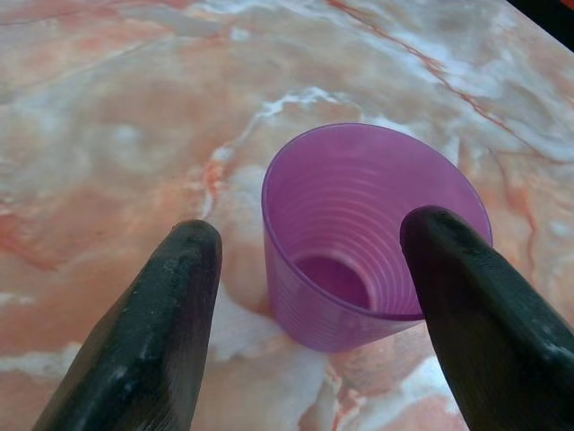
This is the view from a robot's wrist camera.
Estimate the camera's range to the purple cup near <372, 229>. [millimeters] 161mm.
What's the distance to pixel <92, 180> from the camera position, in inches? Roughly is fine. 8in.
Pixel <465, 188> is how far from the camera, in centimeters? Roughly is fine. 12cm.
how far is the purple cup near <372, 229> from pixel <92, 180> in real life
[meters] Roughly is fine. 0.16m.
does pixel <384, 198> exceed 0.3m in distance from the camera No.
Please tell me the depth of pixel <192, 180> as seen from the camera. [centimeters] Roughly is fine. 22cm.
